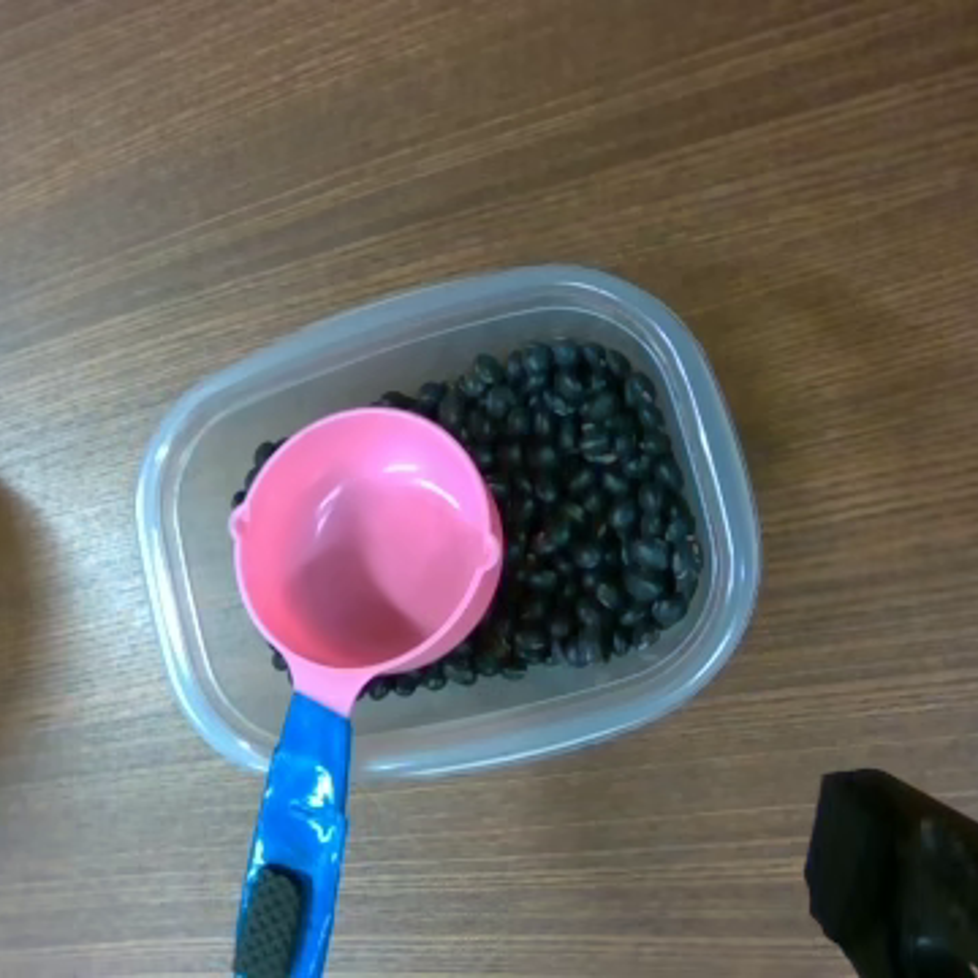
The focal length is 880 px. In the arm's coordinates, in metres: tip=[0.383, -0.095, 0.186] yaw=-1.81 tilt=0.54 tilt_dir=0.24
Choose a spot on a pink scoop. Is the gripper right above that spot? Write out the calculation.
Pink scoop: at (362, 547)
Going straight down, the gripper lands at: (563, 636)
Error right in the picture ≈ -0.060 m
Error up in the picture ≈ 0.024 m
Picture right, in the arm's axes = (cos(yaw), sin(yaw)) = (cos(-1.81), sin(-1.81)) = (-0.237, -0.972)
Picture up, in the arm's axes = (-sin(yaw), cos(yaw)) = (0.972, -0.237)
Move = error right × picture right + error up × picture up = -0.060 × (-0.237, -0.972) + 0.024 × (0.972, -0.237) = (0.038, 0.053) m
New position = tip + move = (0.383, -0.095) + (0.038, 0.053) = (0.421, -0.042) m
Length of the move = √(0.038² + 0.053²) = 0.065 m
Lined up (within 0.02 m)? 0.065 ≥ 0.02, so no
